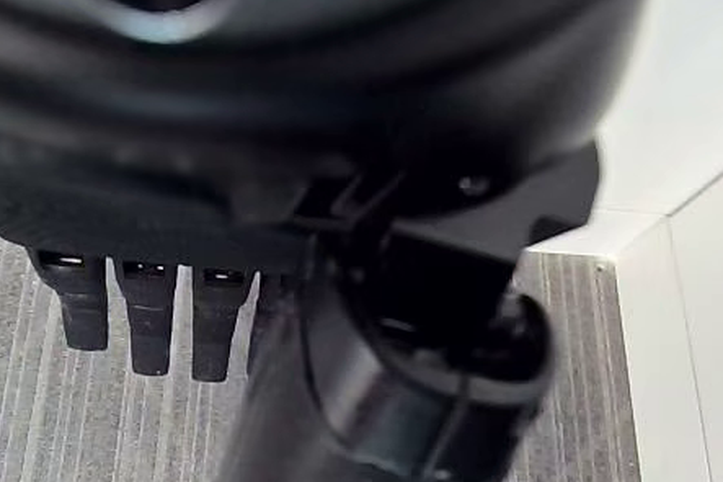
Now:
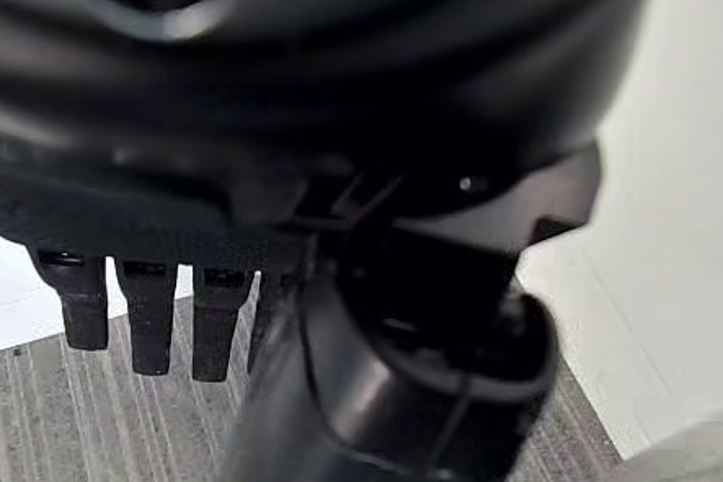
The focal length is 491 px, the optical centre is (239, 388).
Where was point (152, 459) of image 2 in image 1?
[191, 385]
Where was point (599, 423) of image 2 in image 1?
out of view
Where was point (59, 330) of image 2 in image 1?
hidden
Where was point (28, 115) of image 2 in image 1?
on the gripper
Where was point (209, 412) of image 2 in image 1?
hidden
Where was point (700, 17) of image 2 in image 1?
out of view
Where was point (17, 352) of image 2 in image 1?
hidden
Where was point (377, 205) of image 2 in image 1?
on the gripper
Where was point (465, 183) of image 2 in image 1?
on the gripper
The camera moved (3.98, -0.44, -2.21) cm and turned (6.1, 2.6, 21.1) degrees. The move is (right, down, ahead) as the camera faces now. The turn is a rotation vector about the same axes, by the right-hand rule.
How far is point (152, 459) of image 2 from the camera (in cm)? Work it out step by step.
In image 1: (191, 385)
Lens distortion: small
With the camera's turn undone = (191, 385) rotated by (-6.1, -2.6, -21.1) degrees = (180, 458)
Parallax in x = 180 − 152 = 28 px
Pixels from centre = 180 − 239 = -59 px
Depth = (focal length × move right − pixels from centre × move ahead) / parallax = (491 × 3.98 − (-59) × (-2.21)) / 28 = (1954.18 − 130.39) / 28 = 1823.79 / 28 = 65.1 cm
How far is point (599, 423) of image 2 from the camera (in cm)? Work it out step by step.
In image 1: out of view, so can't triangulate
Depth by eye ≈ 62.6 cm
